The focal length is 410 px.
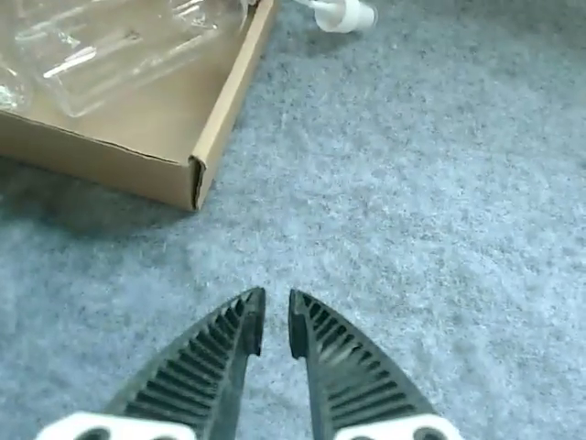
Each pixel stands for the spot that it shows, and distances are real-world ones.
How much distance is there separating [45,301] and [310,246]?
107mm

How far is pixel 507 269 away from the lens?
0.683 ft

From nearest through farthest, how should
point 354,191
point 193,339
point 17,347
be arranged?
point 193,339 → point 17,347 → point 354,191

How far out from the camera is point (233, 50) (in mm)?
233

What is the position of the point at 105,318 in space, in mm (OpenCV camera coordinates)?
(-74, 37, 155)

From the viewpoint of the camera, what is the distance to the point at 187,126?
203 millimetres

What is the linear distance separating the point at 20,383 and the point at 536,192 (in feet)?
0.853

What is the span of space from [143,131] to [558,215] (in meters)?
0.227

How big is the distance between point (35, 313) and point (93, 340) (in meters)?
0.024

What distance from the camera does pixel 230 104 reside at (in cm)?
16.2

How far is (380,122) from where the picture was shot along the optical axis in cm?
23.6

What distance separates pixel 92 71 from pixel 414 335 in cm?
19.9

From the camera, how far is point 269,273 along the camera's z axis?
0.579 ft

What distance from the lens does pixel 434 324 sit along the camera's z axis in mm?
185

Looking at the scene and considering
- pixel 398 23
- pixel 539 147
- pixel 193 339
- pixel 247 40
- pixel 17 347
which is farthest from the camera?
pixel 398 23

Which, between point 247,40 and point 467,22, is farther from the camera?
point 467,22

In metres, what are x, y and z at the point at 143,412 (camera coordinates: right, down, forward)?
(-0.030, 0.036, 0.079)

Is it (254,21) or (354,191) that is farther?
(354,191)

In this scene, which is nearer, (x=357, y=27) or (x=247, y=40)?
(x=247, y=40)

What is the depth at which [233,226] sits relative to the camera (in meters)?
0.184

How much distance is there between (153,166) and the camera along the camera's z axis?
0.151 meters

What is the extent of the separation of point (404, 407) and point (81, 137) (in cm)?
13.2

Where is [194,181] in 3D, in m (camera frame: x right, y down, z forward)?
(-0.043, -0.015, 0.161)
